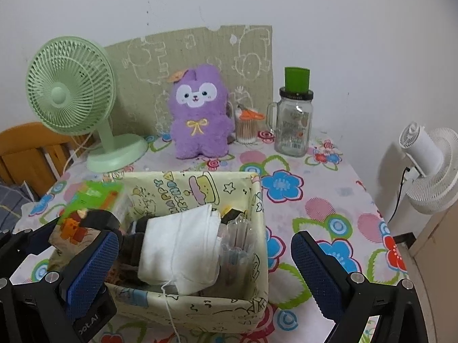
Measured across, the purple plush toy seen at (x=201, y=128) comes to 4.7in.
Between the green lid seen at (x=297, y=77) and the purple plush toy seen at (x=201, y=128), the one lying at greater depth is the purple plush toy.
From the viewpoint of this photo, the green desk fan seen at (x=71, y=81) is 11.6in away.
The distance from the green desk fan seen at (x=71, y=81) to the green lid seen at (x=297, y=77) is 16.6in.
